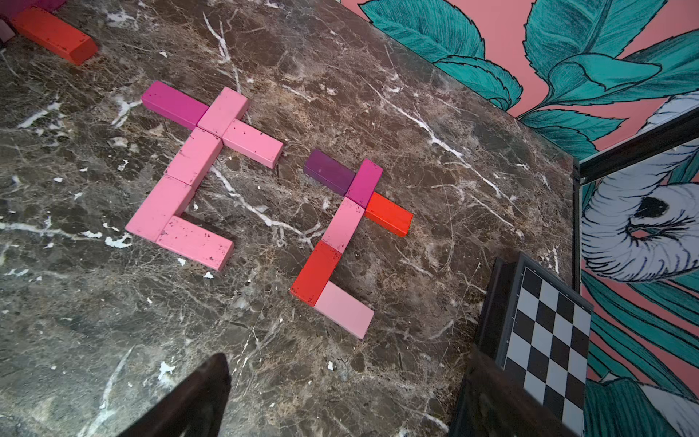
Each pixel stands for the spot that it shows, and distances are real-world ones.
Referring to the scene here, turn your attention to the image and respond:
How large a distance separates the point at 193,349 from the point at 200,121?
220mm

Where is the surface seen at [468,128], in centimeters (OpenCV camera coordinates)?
(20.8, -15.2, 41.9)

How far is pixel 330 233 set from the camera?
11.03 inches

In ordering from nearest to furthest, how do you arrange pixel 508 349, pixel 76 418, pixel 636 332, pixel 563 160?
pixel 76 418 → pixel 508 349 → pixel 636 332 → pixel 563 160

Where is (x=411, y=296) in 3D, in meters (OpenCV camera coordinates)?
(0.080, 0.083, 0.302)

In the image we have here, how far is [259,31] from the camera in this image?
13.82 inches

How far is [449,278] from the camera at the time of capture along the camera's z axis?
324mm

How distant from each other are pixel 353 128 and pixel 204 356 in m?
0.31

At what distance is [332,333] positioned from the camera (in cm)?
26.3

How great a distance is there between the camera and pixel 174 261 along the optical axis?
241 millimetres

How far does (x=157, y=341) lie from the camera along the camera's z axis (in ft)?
0.72

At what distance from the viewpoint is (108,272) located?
223mm

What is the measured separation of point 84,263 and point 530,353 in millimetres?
464

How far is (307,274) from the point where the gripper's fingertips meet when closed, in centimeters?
17.0

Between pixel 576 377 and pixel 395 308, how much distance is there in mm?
228

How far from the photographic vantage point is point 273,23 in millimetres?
363

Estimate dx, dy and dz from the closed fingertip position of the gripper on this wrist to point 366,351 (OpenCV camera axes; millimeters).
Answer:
(21, 78, 173)

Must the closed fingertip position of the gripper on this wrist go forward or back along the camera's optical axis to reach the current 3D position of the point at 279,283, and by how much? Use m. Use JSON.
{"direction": "forward", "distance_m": 0.167}

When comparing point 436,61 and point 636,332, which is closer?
point 636,332

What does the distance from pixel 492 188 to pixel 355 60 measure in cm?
28.9

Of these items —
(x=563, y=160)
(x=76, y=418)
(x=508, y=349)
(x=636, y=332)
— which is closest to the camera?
(x=76, y=418)

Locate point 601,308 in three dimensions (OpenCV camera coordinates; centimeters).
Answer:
(42.7, 13.0, 41.0)

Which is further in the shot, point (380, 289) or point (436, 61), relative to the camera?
point (436, 61)

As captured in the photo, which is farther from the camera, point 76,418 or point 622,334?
point 622,334

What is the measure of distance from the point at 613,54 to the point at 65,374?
747 mm

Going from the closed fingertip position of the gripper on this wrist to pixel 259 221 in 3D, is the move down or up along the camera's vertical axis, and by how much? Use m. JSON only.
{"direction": "up", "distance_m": 0.054}

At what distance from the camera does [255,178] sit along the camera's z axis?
288 mm
